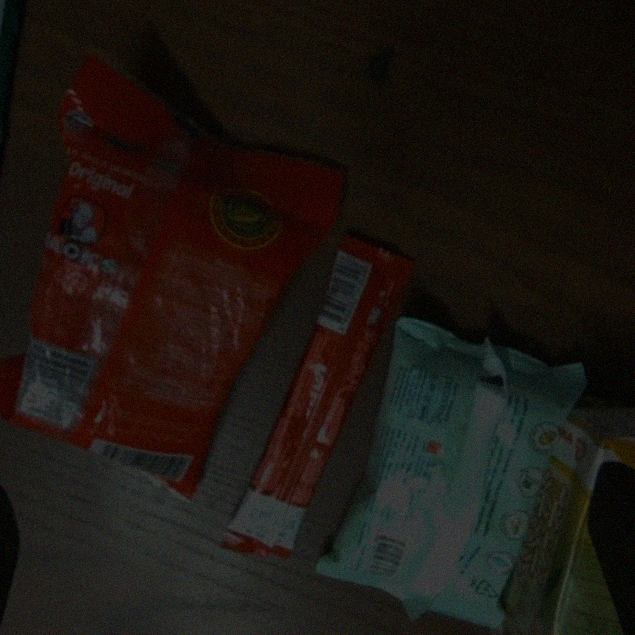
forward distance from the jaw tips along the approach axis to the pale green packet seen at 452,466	11.5 cm
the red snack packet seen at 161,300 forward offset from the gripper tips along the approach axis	12.9 cm
